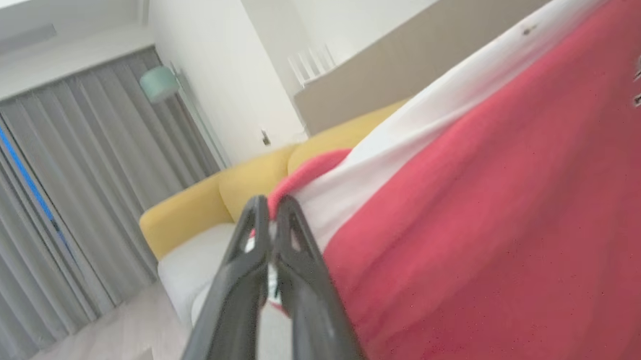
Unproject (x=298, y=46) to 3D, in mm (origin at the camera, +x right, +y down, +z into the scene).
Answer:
(-115, -680, 1791)

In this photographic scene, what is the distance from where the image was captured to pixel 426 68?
1.09 metres

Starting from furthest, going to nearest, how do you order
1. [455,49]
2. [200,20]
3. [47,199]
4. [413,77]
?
[47,199]
[200,20]
[413,77]
[455,49]

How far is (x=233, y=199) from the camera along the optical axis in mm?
2227

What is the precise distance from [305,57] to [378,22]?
17.70 inches

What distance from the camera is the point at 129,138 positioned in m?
3.08

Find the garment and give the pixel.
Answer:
[515,229]

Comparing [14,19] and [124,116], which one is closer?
[14,19]

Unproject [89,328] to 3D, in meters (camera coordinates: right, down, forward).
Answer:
(-1.878, 1.225, 2.623)

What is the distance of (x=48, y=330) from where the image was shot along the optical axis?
2.62 m

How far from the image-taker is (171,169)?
3248 millimetres

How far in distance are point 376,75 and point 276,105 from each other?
778 mm

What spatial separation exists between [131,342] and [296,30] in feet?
6.73

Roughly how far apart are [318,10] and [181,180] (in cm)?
223.1

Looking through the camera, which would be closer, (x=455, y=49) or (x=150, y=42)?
(x=455, y=49)

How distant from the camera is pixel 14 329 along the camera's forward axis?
2502 millimetres

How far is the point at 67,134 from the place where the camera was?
9.280 feet

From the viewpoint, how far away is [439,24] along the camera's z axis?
39.09 inches
